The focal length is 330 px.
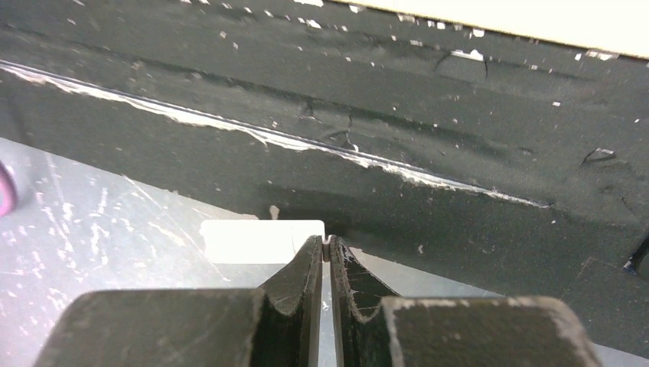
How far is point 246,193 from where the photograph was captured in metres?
0.177

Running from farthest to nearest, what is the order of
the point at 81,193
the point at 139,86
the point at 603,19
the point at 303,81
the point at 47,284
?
the point at 47,284 > the point at 81,193 > the point at 139,86 > the point at 303,81 > the point at 603,19

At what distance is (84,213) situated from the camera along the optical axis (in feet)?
0.718

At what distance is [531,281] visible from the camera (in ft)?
0.509

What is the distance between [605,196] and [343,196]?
110 mm

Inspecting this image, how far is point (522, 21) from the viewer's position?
116 millimetres

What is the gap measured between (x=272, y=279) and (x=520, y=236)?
0.379ft

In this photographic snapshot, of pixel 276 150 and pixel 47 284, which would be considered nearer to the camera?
pixel 276 150

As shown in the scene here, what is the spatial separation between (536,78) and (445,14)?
42 mm

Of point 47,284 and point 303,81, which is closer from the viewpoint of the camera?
point 303,81

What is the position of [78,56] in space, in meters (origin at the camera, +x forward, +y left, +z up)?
(0.173, 0.133, 0.069)

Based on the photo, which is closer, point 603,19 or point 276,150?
point 603,19

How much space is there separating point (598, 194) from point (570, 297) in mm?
53

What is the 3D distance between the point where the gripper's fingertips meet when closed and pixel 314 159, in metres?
0.041

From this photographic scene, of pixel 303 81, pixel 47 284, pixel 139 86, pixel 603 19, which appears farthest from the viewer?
pixel 47 284

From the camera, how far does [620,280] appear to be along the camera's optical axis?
0.145 meters

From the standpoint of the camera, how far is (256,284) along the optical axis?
0.206 meters

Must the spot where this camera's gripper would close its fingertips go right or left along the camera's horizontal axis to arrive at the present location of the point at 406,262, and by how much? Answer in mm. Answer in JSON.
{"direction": "right", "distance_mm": 40}

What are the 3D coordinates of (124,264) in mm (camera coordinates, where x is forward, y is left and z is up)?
(230, 144, -53)

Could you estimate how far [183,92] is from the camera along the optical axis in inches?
6.52

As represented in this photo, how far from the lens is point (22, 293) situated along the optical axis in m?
0.286

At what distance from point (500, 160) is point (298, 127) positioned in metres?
0.090

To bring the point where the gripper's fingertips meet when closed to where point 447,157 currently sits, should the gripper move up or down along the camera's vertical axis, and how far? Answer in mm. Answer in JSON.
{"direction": "up", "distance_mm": 39}

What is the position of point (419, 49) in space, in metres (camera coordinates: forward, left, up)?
(0.130, -0.035, 0.054)

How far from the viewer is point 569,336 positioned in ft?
0.101

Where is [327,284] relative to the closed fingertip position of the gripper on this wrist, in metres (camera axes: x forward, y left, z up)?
(0.037, 0.000, -0.027)

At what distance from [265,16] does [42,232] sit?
23.5 centimetres
